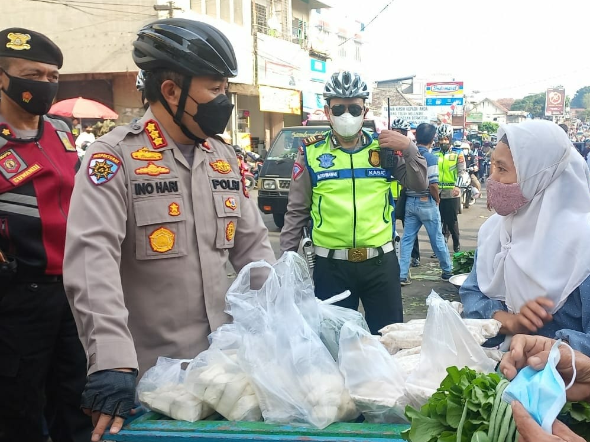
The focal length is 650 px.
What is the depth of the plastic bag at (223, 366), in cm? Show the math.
Edges: (226, 324), (252, 421)
Real size ≈ 28.4 cm
Size in the image = √((252 − 226)² + (421 − 324)²) = 100 px
Distance = focal length × real size / size in the image = 650 × 28.4 / 100 = 184.6 cm
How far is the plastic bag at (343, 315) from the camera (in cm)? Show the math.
Edges: (347, 290), (335, 361)
Real size ≈ 23.7 cm
Size in the image = √((347 − 335)² + (361 − 290)²) = 72 px
Distance = focal length × real size / size in the image = 650 × 23.7 / 72 = 214.0 cm
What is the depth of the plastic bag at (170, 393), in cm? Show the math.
Edges: (142, 405), (208, 406)
Real size ≈ 18.9 cm
Size in the image = √((208 − 142)² + (406 − 405)²) = 66 px
Distance = focal length × real size / size in the image = 650 × 18.9 / 66 = 186.1 cm
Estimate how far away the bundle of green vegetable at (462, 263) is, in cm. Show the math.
Edges: (462, 250), (462, 273)
Real size ≈ 27.6 cm
Size in the image = 273 − 250 = 23 px
Distance = focal length × real size / size in the image = 650 × 27.6 / 23 = 780.0 cm
